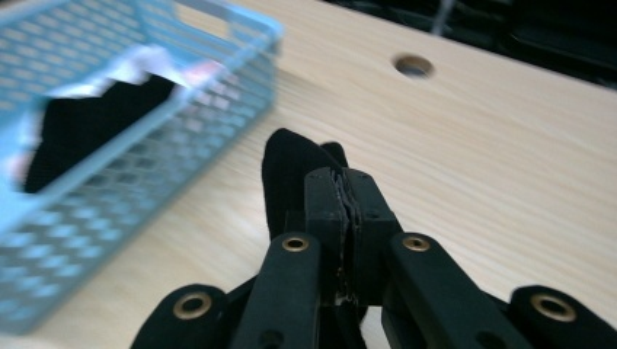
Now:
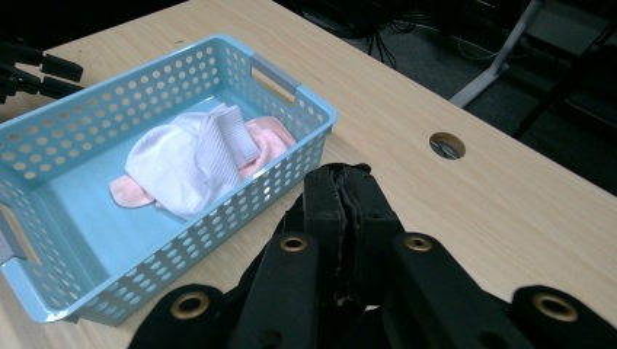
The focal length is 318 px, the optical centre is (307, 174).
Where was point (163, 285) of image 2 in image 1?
[92, 267]
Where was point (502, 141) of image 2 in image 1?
[469, 54]
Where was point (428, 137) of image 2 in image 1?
[390, 60]
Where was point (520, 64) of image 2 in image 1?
[459, 26]
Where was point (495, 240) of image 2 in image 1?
[488, 145]
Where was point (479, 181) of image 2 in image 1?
[455, 92]
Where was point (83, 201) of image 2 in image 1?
out of view
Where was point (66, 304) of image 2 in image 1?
out of view
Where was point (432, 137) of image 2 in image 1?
[396, 62]
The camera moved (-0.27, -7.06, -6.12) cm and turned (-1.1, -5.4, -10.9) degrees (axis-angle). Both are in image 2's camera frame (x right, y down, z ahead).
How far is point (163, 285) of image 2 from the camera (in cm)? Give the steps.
Match in image 1: (92, 267)
Lens distortion: small
Corrected for the turn = (92, 267) rotated by (1.1, 5.4, 10.9) degrees = (122, 218)
Disparity in y = 218 - 285 = -67 px
Pixels from centre = 218 - 174 = 44 px
Depth = (focal length · move down - pixels from centre · move ahead) / disparity = (318 · (-7.06) - 44 · (-6.12)) / (-67) = (-2245.08 - (-269.28)) / (-67) = -1975.8 / (-67) = 29.5 cm
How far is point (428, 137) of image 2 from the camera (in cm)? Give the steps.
Match in image 1: (390, 60)
Lens distortion: small
Corrected for the turn = (390, 60) rotated by (1.1, 5.4, 10.9) degrees = (445, 71)
Disparity in y = 71 - 137 = -66 px
Pixels from centre = 71 - 174 = -103 px
Depth = (focal length · move down - pixels from centre · move ahead) / disparity = (318 · (-7.06) - (-103) · (-6.12)) / (-66) = (-2245.08 - 630.36) / (-66) = -2875.44 / (-66) = 43.6 cm
